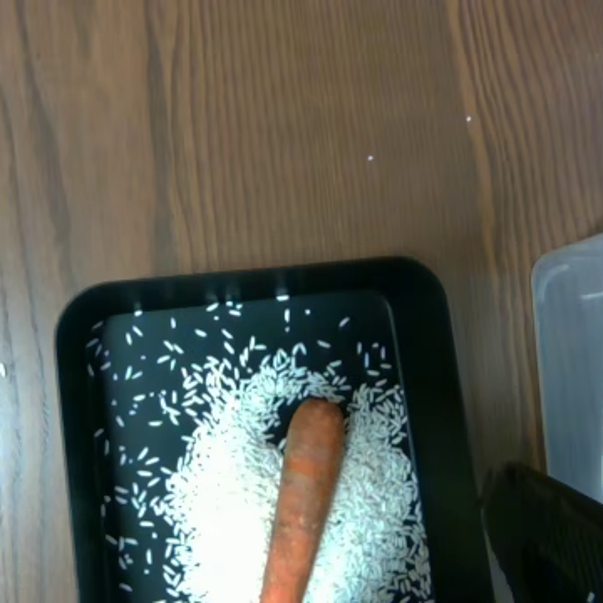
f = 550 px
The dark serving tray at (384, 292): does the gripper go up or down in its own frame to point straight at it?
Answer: down
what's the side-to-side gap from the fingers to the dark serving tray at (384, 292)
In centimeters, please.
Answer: right: 8.5 cm
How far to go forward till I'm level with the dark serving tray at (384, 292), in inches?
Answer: 7.9 in
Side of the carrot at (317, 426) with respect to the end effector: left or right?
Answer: right
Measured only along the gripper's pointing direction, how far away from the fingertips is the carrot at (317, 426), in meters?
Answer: 0.140 m
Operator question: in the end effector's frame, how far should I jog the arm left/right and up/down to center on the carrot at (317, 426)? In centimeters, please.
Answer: right: 4.3 cm and down: 9.8 cm
